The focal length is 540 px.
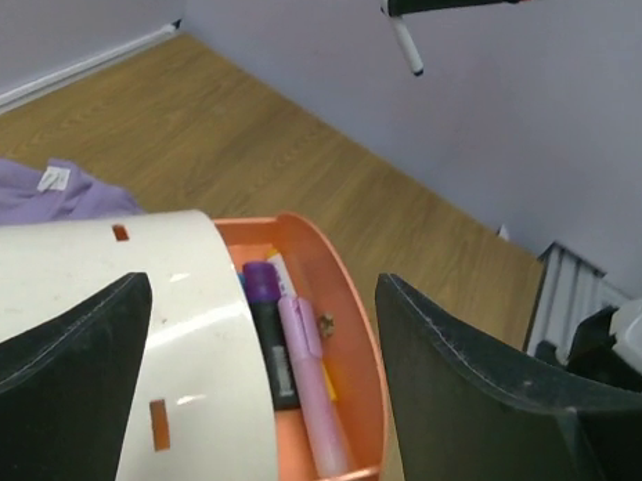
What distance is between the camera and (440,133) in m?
0.862

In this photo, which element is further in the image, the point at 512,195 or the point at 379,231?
the point at 512,195

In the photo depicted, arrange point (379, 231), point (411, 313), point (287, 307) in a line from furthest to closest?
point (379, 231)
point (287, 307)
point (411, 313)

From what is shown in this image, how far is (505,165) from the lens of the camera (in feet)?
2.779

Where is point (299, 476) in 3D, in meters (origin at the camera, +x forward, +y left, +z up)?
(0.313, 0.013, -0.134)

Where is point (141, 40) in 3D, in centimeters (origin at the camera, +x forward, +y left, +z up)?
(85.7, 29.4, 32.8)

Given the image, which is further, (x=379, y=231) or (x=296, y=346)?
(x=379, y=231)

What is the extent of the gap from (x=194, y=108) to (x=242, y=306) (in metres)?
0.572

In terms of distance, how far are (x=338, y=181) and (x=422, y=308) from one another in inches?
27.31

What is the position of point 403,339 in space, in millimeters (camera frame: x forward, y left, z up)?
(121, -18, -22)

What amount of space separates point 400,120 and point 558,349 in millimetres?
408

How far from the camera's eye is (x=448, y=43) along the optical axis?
2.555 ft

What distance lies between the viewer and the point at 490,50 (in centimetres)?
76.0

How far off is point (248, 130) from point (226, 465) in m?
0.612

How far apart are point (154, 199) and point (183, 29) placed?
458mm

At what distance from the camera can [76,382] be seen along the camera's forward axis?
0.097m

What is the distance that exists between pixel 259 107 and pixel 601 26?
48.1 cm

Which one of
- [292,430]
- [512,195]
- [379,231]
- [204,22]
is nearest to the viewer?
[292,430]

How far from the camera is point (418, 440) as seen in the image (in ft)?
0.358

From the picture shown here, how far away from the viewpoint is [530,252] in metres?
0.914

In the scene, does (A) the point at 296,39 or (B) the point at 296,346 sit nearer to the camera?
(B) the point at 296,346

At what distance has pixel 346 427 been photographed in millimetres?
344

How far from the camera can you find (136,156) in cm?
68.3
